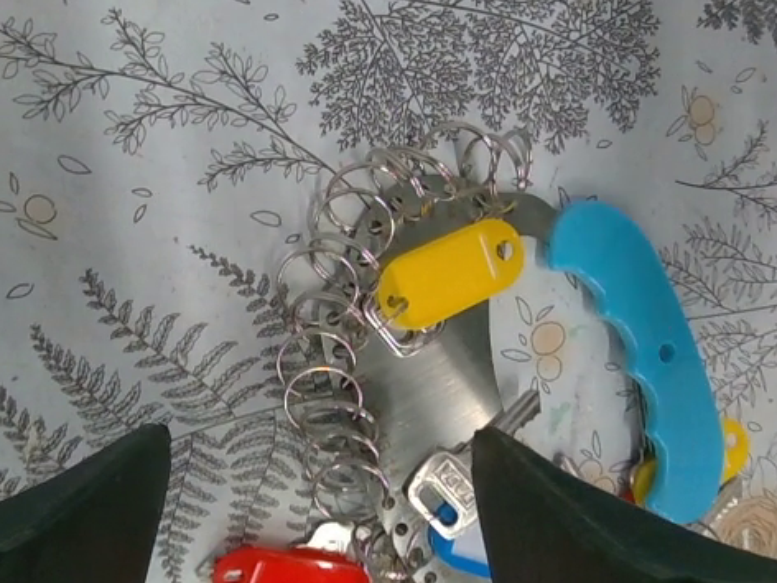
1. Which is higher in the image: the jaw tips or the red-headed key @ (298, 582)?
The jaw tips are higher in the image.
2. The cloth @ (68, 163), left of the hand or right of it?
In the photo, the cloth is found to the left of the gripper.
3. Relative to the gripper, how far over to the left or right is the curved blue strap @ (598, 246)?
Seen from the wrist camera, the curved blue strap @ (598, 246) is offset from the fingertips by 87 millimetres right.
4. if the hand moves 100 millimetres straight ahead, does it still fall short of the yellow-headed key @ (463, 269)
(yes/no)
no
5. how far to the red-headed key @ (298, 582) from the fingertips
The distance separating the red-headed key @ (298, 582) from the fingertips is 62 millimetres.
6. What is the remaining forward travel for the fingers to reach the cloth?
Ignoring sideways offset, the cloth is ahead of the fingertips along the gripper's pointing direction by 61 millimetres.
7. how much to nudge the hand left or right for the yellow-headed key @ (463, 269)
For the fingers to line up with the yellow-headed key @ (463, 269), the hand should shift 42 millimetres right.
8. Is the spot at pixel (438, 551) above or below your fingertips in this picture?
The spot at pixel (438, 551) appears below the fingertips in the picture.
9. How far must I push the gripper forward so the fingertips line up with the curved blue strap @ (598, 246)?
The approach depth from the fingertips to the curved blue strap @ (598, 246) is about 74 millimetres.
